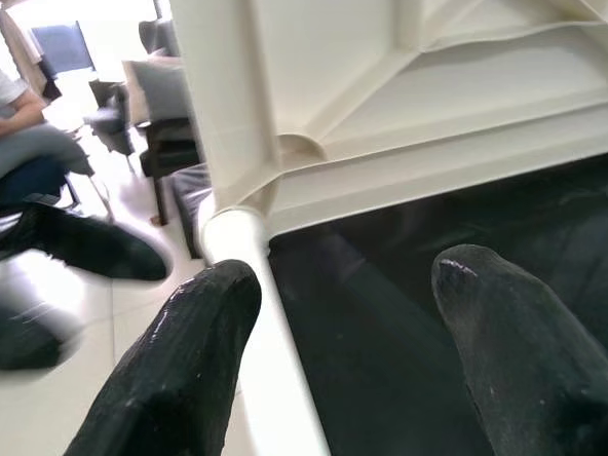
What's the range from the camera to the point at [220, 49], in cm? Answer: 27.0 centimeters
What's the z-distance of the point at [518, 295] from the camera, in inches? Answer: 2.8 inches
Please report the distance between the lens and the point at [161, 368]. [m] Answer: 0.060 meters
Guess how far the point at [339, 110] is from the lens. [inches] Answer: 11.8 inches
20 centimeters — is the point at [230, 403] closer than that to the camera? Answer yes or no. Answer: Yes
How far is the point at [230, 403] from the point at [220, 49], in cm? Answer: 24.6 centimeters
